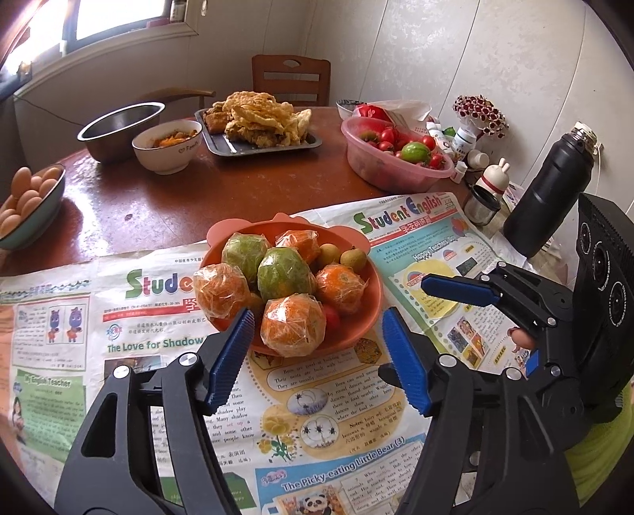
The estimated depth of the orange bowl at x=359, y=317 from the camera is twenty centimetres.
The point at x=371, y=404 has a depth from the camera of sixteen centimetres.
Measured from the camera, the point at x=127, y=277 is eighteen centimetres away.
